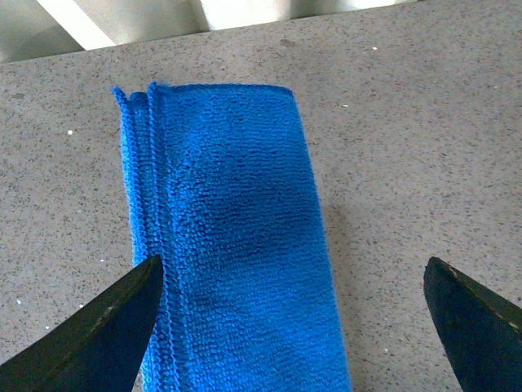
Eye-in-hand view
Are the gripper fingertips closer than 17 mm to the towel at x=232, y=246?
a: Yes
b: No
b

